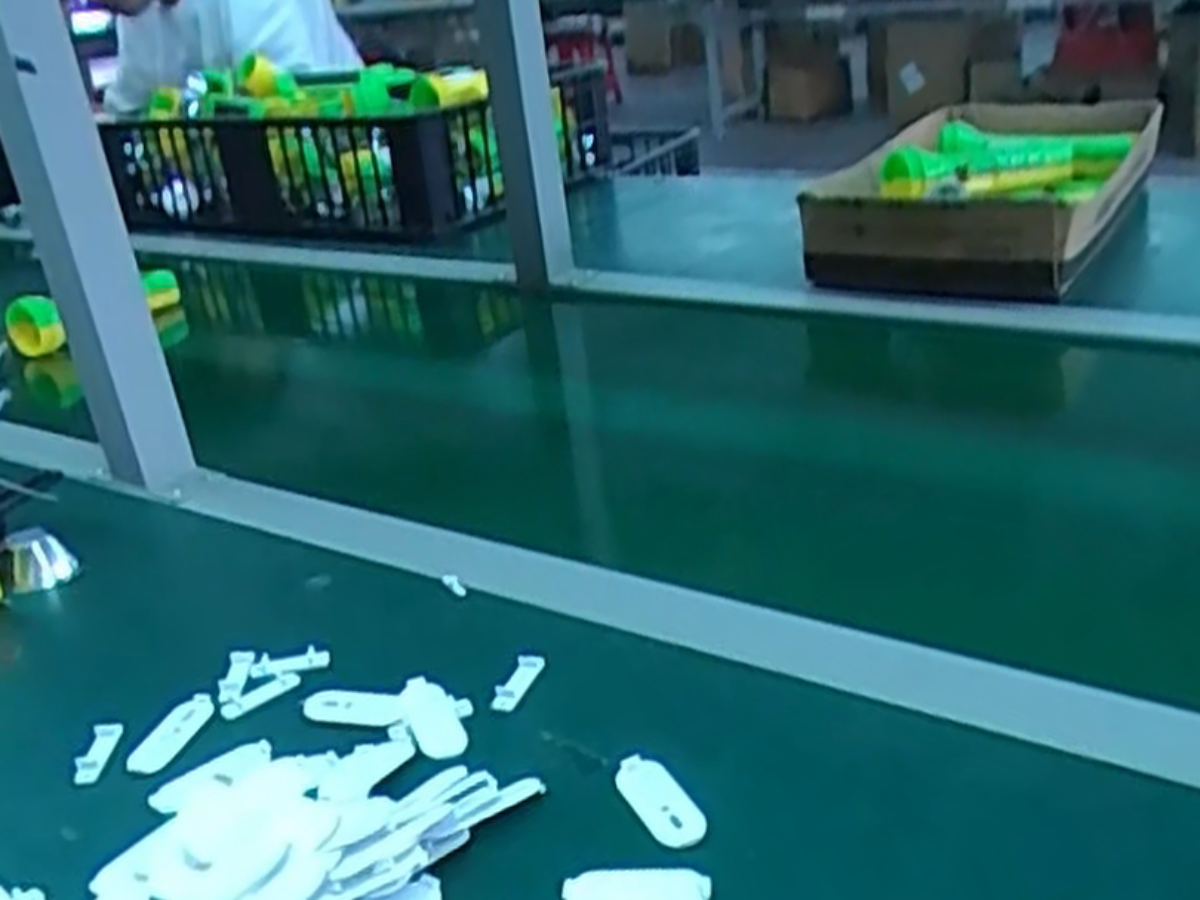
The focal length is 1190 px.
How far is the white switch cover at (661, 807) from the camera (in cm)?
44.9
